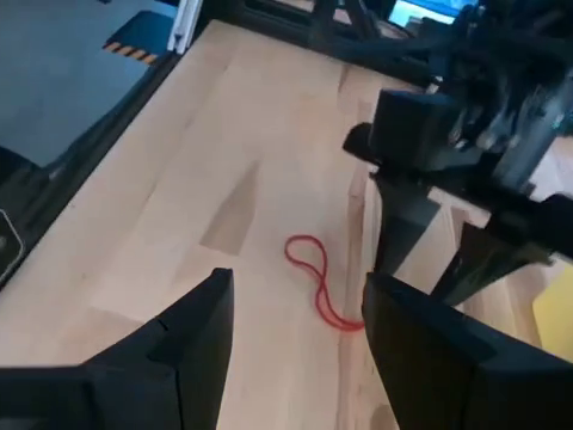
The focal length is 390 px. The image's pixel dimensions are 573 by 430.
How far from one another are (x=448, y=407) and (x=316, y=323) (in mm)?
208

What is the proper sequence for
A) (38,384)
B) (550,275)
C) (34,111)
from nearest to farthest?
(38,384) < (550,275) < (34,111)

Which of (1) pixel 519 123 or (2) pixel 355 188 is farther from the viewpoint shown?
(2) pixel 355 188

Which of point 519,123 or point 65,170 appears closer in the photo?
point 519,123

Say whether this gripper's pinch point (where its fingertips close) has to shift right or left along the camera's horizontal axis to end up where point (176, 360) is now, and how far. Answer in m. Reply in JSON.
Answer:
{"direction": "left", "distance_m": 0.022}

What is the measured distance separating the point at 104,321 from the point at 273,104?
28.6 centimetres

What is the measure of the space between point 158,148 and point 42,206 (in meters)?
0.11

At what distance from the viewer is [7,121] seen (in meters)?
1.39

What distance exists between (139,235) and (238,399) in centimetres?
13.2

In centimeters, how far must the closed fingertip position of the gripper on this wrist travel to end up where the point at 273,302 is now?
16.8

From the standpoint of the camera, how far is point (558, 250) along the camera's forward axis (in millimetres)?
206

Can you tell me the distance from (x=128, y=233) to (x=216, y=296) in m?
0.21

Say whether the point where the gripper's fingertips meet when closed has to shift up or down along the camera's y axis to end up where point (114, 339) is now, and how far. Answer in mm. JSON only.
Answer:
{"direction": "down", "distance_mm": 56}

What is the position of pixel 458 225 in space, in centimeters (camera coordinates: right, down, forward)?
(16.3, 1.0, 37.4)

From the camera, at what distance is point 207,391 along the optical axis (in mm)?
75

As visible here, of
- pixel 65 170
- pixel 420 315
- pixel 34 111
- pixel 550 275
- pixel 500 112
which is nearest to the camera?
pixel 420 315

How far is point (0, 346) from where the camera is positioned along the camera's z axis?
20.8cm

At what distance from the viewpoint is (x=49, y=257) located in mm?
248

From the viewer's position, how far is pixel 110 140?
1.075ft

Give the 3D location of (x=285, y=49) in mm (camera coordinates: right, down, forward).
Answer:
(-1, -220, 516)

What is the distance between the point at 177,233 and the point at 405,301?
0.23 metres

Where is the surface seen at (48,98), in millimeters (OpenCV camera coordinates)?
(-970, -474, 1518)

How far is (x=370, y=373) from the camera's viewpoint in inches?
10.13

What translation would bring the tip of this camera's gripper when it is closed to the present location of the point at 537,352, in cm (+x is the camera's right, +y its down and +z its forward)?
(3.5, 0.3, -4.7)

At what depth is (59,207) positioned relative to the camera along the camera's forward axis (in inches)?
10.73

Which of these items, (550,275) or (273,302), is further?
(550,275)

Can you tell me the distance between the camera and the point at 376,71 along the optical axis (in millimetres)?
536
